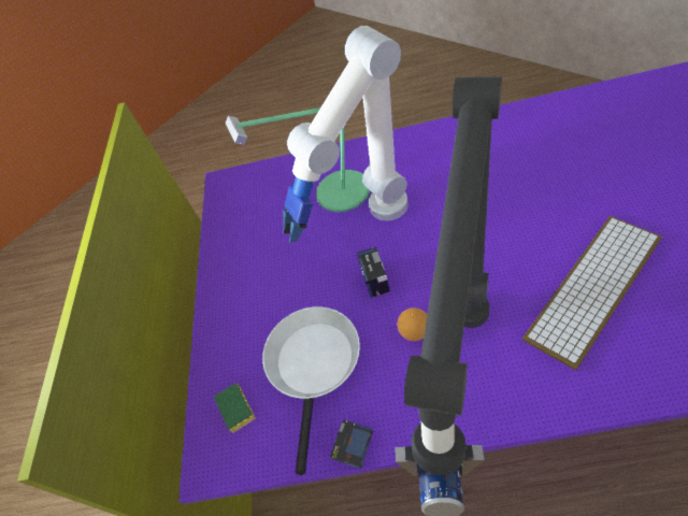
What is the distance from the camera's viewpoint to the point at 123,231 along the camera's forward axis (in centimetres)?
136.3

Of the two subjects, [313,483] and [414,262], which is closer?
[414,262]

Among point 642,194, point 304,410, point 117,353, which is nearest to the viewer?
point 304,410

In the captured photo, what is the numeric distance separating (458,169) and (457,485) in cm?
48.8

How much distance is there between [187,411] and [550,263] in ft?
3.198

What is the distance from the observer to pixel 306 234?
150.7 centimetres

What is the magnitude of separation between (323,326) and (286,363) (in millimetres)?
132

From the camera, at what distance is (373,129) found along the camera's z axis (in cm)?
125.3

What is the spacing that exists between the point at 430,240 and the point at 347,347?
0.385 m

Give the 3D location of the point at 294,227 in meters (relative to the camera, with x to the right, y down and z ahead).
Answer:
(-0.125, -0.077, 1.276)

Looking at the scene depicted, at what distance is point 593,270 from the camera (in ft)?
4.063

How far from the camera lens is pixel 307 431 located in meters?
1.099

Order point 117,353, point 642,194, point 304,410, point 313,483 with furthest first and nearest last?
point 313,483, point 642,194, point 117,353, point 304,410

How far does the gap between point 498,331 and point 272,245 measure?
0.684 m

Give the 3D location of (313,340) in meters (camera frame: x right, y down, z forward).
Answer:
(-0.077, 0.208, 1.288)

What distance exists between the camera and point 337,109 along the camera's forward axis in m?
1.135

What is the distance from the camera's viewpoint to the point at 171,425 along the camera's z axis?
1.403 m

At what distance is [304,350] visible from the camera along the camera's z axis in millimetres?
1275

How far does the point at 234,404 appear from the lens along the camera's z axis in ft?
3.924

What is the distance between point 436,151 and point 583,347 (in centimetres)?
75.7

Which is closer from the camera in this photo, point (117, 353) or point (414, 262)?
point (117, 353)

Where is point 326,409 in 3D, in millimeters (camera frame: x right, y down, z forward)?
(-41, 349, 1179)

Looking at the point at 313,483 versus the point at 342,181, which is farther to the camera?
the point at 313,483
